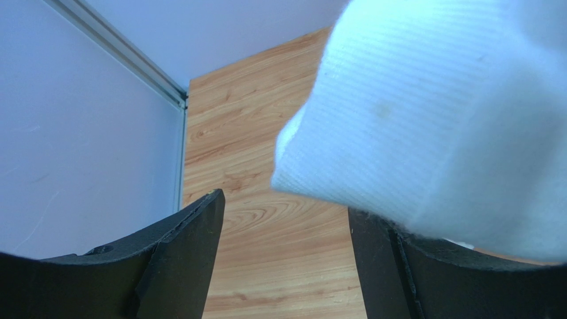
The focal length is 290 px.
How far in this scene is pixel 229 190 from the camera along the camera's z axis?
47.7 cm

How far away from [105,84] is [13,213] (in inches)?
9.96

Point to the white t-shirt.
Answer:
(433, 113)

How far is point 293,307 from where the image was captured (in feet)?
1.208

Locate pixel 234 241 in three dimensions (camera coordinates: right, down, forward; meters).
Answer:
(-0.081, 0.120, 0.436)

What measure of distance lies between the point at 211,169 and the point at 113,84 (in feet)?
0.751

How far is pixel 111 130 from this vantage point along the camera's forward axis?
47.5 centimetres

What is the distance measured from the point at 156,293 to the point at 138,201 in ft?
1.546

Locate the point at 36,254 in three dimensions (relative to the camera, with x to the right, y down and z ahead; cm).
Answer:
(-29.2, 10.7, 33.0)

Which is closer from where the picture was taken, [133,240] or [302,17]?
[133,240]

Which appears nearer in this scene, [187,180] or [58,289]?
[58,289]

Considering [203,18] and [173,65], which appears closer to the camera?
[203,18]

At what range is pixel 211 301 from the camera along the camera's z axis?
1.349 ft

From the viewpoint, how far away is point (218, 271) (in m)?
0.426

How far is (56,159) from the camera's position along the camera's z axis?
37.7 cm

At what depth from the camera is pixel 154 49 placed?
1.800ft

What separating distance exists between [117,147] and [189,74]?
22.7 cm

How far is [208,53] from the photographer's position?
57.1 centimetres
